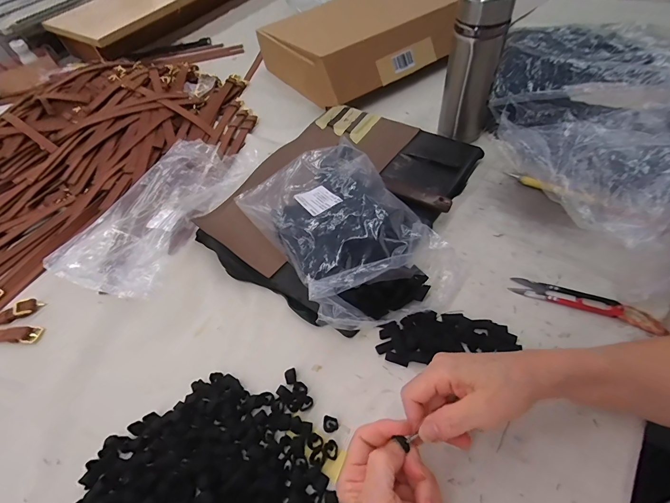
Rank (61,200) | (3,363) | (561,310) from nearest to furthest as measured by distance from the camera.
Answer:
1. (561,310)
2. (3,363)
3. (61,200)

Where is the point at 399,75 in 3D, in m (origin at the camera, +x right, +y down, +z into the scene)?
(0.126, -0.343, 0.650)

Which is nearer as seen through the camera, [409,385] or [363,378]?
[409,385]

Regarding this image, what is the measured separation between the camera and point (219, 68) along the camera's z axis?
846 millimetres

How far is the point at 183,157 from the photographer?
54.5 cm

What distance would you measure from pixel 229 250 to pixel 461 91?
41.0cm

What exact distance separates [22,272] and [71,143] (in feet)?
0.845

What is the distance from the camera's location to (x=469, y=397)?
244mm

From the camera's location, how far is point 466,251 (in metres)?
0.418

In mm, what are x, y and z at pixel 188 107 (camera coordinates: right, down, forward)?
(-290, -284, 659)

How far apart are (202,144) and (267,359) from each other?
1.304ft

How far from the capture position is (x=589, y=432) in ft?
0.963

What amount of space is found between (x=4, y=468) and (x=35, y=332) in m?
0.153

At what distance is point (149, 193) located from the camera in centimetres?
51.5

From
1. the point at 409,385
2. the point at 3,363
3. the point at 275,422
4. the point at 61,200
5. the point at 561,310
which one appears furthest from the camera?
the point at 61,200

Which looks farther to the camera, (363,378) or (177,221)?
(177,221)

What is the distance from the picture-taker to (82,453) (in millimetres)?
329

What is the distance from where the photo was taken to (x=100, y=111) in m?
0.649

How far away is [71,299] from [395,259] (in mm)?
426

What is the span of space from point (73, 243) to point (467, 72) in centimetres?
60.1

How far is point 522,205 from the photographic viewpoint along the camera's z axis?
0.461 meters

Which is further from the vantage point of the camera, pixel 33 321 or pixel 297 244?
pixel 33 321

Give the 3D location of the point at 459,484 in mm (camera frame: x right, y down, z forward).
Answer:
(106, 199, 285)
